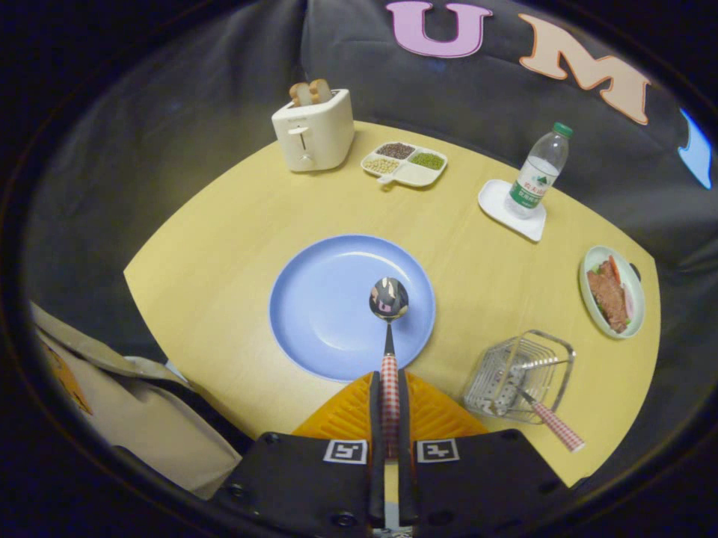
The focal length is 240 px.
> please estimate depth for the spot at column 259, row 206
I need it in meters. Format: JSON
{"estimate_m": 0.447}
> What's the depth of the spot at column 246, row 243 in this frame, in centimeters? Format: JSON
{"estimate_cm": 39.9}
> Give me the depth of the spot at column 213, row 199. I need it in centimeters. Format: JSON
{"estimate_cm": 48.7}
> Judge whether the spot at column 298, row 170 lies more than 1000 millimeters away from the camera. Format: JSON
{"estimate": false}
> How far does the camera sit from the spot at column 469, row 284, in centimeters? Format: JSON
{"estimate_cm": 32.0}
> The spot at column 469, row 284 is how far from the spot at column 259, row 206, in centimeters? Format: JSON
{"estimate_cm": 41.1}
